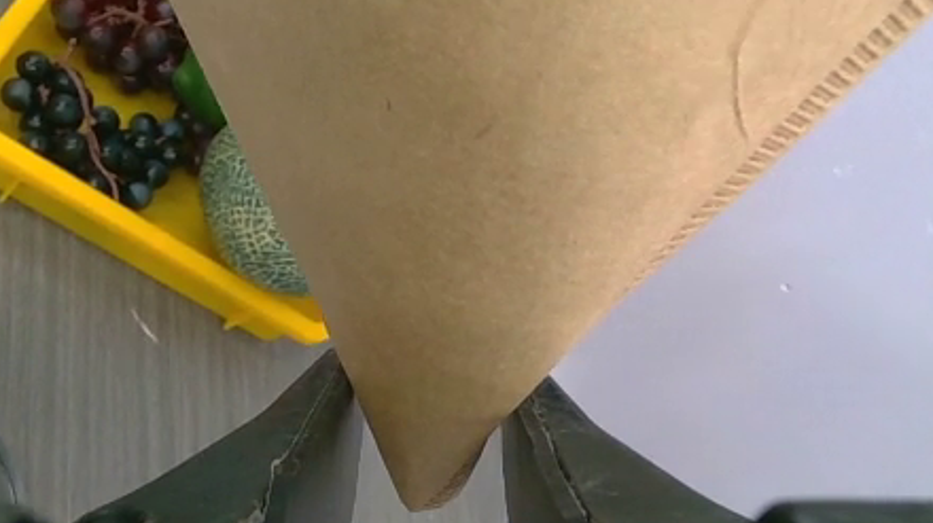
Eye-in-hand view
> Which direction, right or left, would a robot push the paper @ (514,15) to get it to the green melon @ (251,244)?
left
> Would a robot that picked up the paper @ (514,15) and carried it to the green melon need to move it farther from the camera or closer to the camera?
farther
